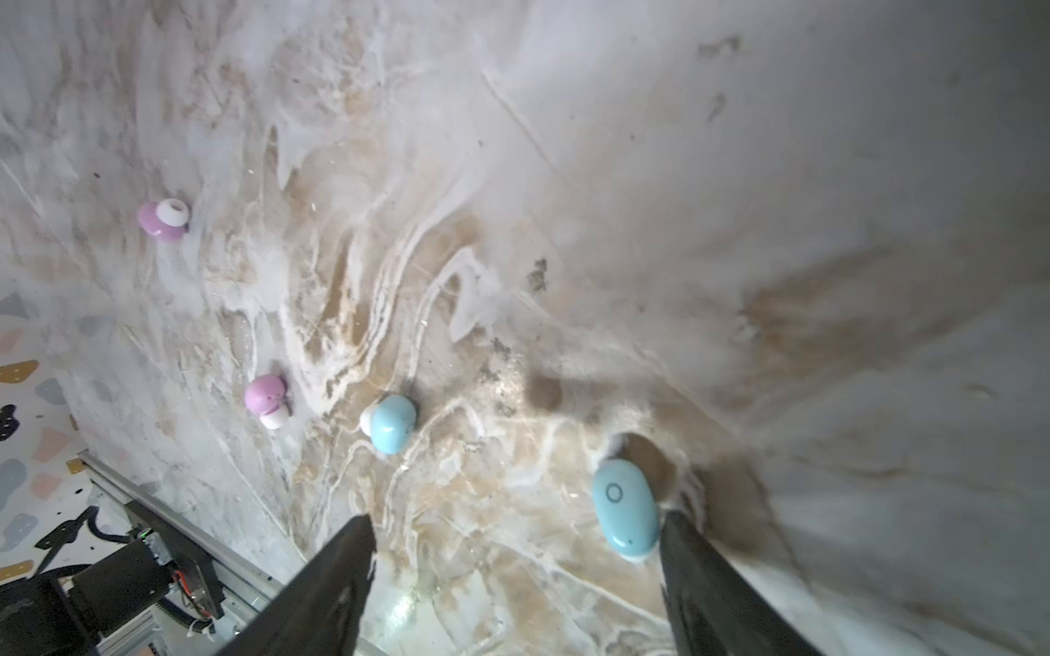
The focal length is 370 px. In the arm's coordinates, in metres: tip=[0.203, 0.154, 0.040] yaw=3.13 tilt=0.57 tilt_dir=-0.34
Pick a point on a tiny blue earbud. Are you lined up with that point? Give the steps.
Tiny blue earbud: pixel (625, 506)
Spot straight below the gripper: (557, 473)
Error right in the image ≈ 0.024 m
Error up in the image ≈ 0.005 m (as if seen from straight overhead; perspective puts the point's pixel below the landing spot)
Image right, in the arm's axes = (cos(yaw), sin(yaw)) = (cos(3.13), sin(3.13)) = (-1.000, 0.012)
Image up, in the arm's axes = (-sin(yaw), cos(yaw)) = (-0.012, -1.000)
Move = error right * image right + error up * image up = 0.024 * (-1.000, 0.012) + 0.005 * (-0.012, -1.000) = (-0.024, -0.005) m
Target = tip + move = (0.203, 0.154) + (-0.024, -0.005) = (0.179, 0.149) m
Length of the move = sqrt((-0.024)^2 + (-0.005)^2) = 0.025 m
Lined up (within 0.02 m)? 0.025 >= 0.02, so no
